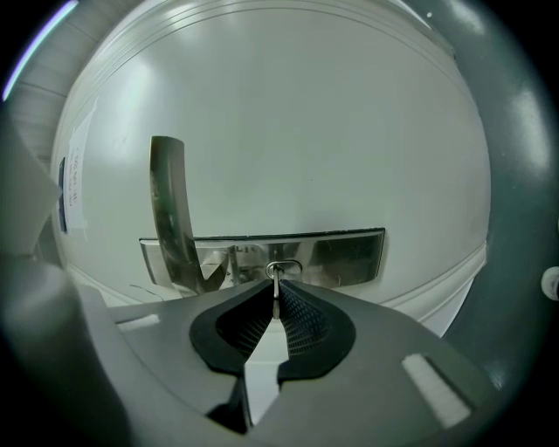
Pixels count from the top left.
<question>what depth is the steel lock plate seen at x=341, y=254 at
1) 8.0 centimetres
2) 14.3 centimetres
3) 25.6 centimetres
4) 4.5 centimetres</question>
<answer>2</answer>
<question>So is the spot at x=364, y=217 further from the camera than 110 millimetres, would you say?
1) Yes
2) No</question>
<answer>1</answer>
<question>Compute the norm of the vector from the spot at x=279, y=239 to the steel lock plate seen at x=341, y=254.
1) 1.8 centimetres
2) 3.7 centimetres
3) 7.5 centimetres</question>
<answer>3</answer>
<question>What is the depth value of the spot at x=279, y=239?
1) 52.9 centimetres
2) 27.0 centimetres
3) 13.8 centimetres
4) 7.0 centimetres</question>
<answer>3</answer>
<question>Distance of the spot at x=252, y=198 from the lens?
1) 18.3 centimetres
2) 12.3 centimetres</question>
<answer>2</answer>
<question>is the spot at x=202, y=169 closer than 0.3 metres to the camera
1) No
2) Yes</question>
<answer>2</answer>
